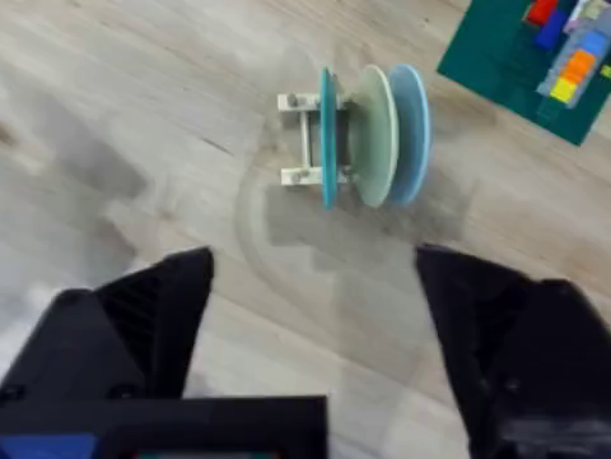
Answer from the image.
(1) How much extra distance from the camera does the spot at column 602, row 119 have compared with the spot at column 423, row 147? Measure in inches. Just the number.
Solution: 5.0
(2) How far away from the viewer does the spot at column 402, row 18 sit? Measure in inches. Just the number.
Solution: 16.6
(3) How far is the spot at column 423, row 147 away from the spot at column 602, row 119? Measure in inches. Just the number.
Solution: 9.7
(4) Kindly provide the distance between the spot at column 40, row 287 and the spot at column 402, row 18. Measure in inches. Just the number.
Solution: 17.2
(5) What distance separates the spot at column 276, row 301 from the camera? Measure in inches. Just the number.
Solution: 18.7
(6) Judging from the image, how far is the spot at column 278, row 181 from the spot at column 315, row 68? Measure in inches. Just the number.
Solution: 4.4
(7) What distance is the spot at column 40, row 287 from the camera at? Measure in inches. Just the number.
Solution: 18.4
